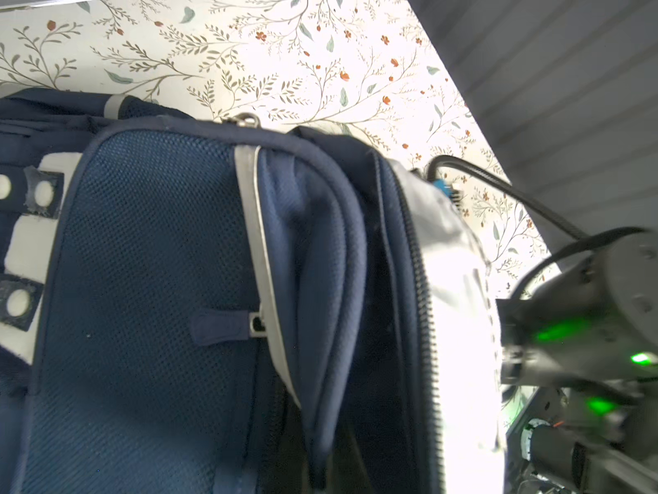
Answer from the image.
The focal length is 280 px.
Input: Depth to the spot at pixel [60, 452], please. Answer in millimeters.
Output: approx. 121mm
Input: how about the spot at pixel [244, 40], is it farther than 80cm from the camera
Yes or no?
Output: no
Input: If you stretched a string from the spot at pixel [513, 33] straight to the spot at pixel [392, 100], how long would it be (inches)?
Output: approx. 9.1in
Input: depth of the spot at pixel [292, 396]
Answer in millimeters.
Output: approx. 81mm
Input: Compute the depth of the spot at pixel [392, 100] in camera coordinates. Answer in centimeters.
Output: approx. 44.6cm
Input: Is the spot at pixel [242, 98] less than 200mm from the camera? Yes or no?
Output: no
